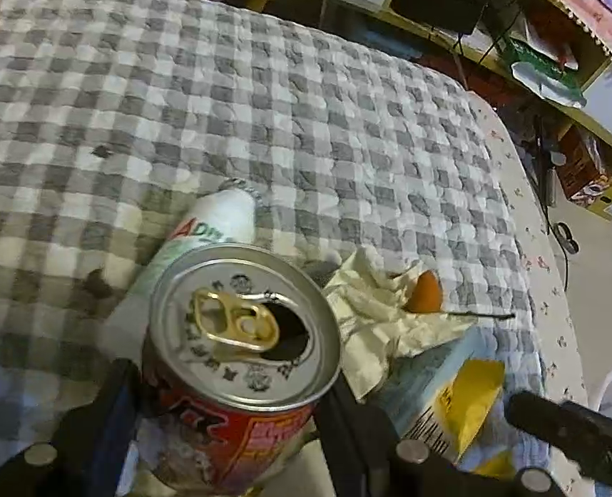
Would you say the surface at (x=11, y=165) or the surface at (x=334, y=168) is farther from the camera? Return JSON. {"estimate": "surface at (x=334, y=168)"}
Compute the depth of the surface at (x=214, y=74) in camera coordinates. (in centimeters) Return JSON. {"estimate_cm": 30.5}
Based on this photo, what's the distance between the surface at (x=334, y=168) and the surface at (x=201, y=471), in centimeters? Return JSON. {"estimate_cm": 23.6}
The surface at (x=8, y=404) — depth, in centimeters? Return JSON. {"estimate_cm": 15.4}
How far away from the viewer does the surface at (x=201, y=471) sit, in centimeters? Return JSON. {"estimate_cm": 10.4}
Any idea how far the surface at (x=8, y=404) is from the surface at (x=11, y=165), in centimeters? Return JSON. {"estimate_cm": 13.7}
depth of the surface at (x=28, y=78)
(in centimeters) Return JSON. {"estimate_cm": 23.9}
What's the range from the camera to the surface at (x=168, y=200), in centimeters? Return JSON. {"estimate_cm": 24.0}
